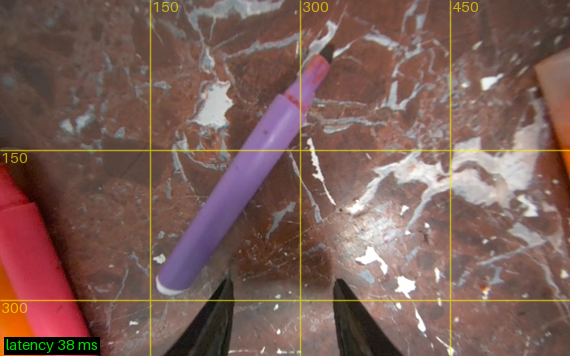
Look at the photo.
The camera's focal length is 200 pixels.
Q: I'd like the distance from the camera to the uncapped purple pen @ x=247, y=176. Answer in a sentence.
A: It's 8.4 cm away.
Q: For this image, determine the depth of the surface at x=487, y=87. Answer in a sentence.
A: Its depth is about 8.5 cm.
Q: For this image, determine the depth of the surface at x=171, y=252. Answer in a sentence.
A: That's 10.3 cm.
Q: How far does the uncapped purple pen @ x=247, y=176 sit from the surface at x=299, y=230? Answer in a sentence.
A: I get 3.7 cm.
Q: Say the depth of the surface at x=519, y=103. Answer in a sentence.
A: Its depth is about 8.6 cm.
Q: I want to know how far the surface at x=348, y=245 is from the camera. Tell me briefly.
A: Depth: 10.0 cm.
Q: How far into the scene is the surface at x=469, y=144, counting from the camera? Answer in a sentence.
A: It's 9.0 cm away.
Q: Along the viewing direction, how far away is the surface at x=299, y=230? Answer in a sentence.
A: It's about 9.9 cm away.
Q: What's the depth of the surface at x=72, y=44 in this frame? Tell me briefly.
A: Close to 8.8 cm.
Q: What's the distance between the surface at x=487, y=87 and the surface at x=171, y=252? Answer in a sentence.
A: That's roughly 16.3 cm.
